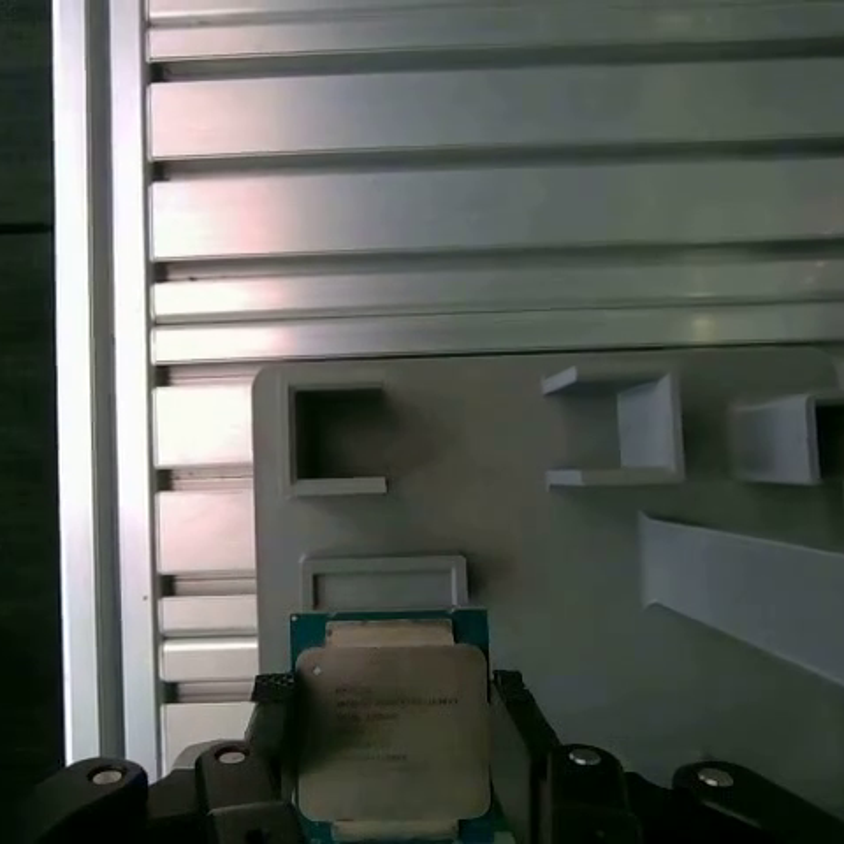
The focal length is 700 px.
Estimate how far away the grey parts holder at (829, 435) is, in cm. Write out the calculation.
True size ≈ 2.8 cm
Edges: (814, 393), (818, 482)
Apparent size = √((818 - 814)² + (482 - 393)²) = 89 px
Depth = focal length · true size / apparent size = 700 · 2.8 / 89 = 22.0 cm
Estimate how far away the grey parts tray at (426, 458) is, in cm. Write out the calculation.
True size ≈ 13.8 cm
Edges: (549, 355), (559, 731)
Apparent size = √((559 - 549)² + (731 - 355)²) = 376 px
Depth = focal length · true size / apparent size = 700 · 13.8 / 376 = 25.7 cm
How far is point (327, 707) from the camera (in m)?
0.15
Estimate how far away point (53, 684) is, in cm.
108.6
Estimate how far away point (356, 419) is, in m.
0.26
